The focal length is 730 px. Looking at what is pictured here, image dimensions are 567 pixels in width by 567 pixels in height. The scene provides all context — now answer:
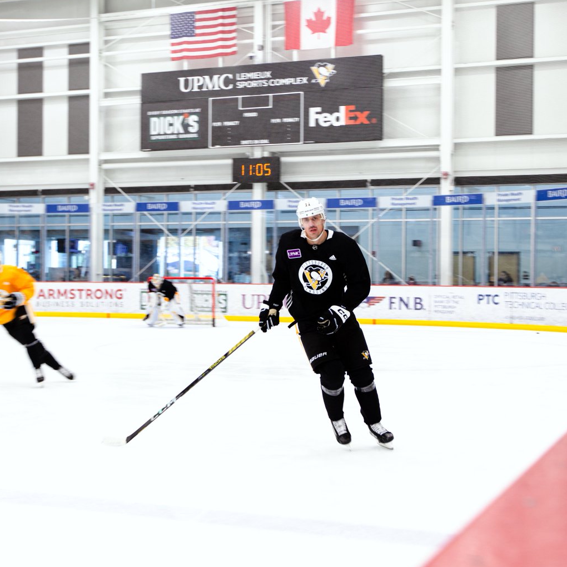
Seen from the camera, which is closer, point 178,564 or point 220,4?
point 178,564

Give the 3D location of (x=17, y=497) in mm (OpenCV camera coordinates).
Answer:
(-1216, 979, 3367)

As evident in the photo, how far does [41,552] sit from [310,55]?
1836cm

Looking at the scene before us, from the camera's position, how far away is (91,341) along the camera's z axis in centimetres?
1154

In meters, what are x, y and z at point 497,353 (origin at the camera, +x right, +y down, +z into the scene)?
(2.88, 0.94, 9.73)

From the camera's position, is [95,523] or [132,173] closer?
[95,523]

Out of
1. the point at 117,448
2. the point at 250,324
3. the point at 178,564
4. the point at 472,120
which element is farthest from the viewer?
the point at 472,120

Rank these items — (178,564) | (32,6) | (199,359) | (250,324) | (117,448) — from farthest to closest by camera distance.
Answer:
(32,6), (250,324), (199,359), (117,448), (178,564)

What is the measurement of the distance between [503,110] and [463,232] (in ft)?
11.0

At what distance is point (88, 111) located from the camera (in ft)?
70.8

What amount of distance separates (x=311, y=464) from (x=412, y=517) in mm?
979

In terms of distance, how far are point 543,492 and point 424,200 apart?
13.8 meters

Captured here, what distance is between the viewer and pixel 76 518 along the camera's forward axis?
3.06m

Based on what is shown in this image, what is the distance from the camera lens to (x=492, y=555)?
2.67 meters

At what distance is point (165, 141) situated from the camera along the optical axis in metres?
20.3

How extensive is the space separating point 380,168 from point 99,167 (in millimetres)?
8247

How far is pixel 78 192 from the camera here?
21800 mm

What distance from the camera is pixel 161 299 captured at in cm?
1491

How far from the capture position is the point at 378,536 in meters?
2.85

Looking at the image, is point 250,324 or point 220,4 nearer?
point 250,324

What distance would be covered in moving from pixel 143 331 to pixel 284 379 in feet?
22.9

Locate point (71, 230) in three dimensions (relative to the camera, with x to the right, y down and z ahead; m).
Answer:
(-6.10, -1.53, 21.05)

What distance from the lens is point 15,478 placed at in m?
3.70
